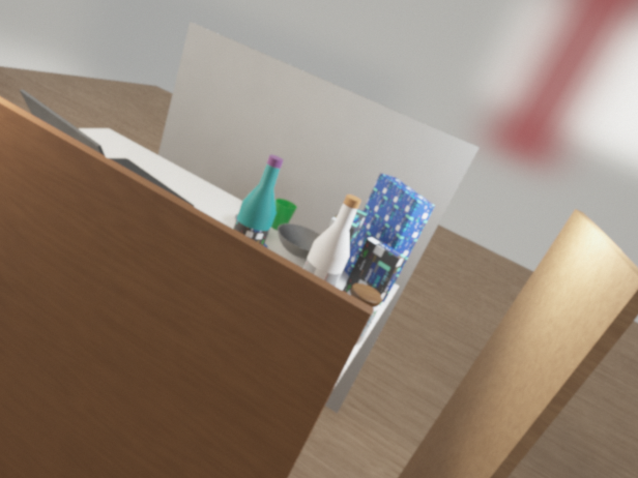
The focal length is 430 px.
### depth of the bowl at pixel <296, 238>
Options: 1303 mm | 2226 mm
1303 mm

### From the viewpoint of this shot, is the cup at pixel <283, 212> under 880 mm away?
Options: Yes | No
No

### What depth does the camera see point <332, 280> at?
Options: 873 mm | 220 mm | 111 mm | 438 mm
873 mm

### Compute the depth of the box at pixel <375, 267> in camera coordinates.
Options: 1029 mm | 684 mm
1029 mm

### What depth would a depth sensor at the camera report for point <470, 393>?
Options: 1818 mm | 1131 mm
1131 mm

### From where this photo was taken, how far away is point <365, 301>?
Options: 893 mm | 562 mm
893 mm

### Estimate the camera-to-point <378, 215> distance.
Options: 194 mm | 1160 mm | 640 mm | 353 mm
1160 mm

